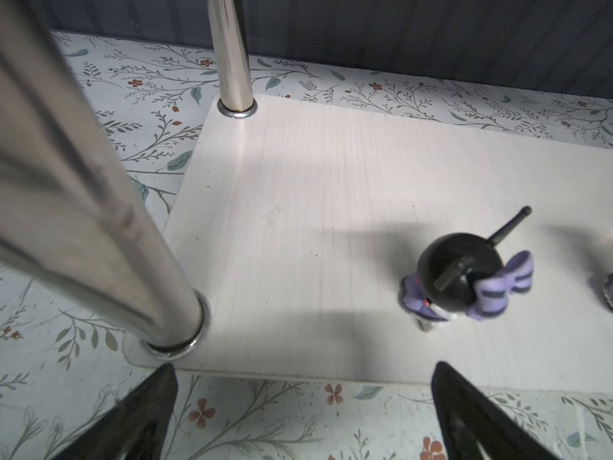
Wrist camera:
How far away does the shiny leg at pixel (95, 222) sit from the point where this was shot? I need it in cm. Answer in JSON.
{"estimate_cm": 4.9}
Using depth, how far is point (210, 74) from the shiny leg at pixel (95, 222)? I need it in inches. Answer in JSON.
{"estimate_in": 13.8}
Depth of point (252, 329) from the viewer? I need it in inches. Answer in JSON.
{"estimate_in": 4.9}
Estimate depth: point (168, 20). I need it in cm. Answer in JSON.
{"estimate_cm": 37.2}
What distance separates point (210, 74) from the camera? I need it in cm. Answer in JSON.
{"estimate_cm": 33.4}
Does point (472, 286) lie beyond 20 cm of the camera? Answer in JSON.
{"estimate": false}
